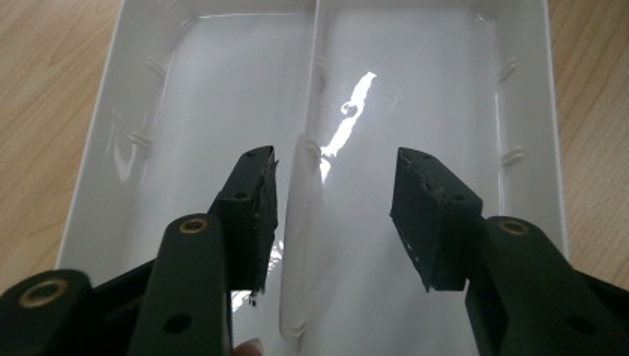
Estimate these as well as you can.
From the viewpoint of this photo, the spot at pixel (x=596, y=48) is 0.14 m away.
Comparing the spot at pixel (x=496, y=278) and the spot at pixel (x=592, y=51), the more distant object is the spot at pixel (x=592, y=51).
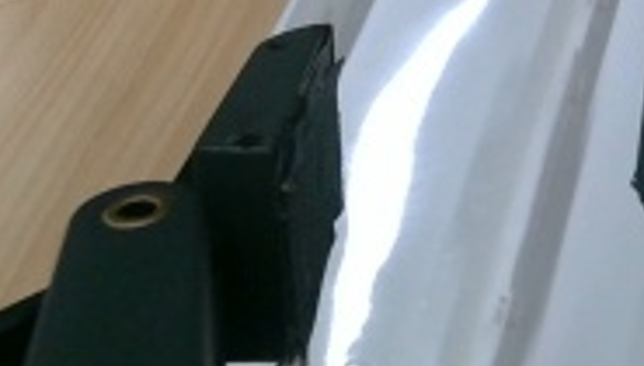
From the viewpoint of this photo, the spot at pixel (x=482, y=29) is 0.24 m away.
